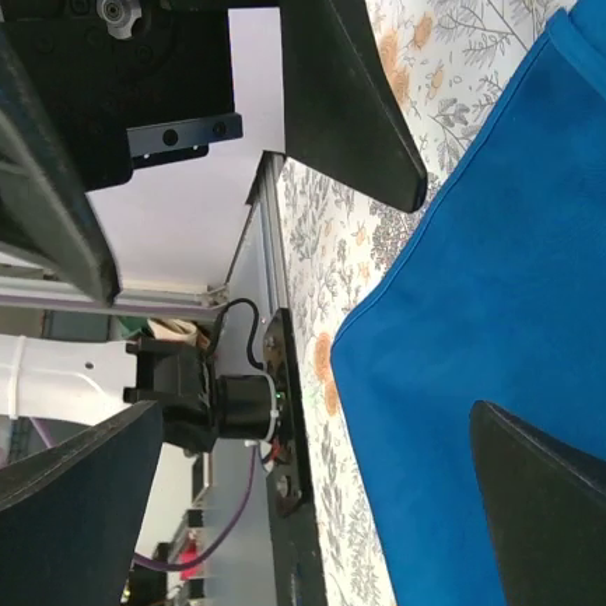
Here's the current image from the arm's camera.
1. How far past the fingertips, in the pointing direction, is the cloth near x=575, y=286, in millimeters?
68
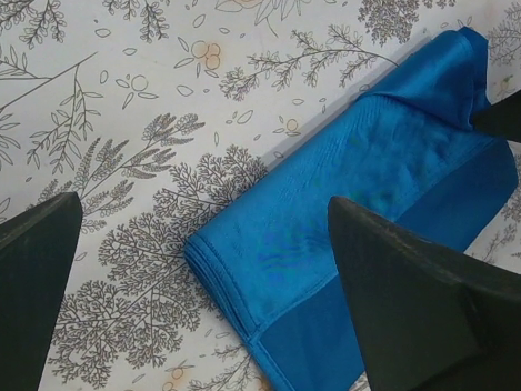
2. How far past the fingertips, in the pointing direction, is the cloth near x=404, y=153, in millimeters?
98
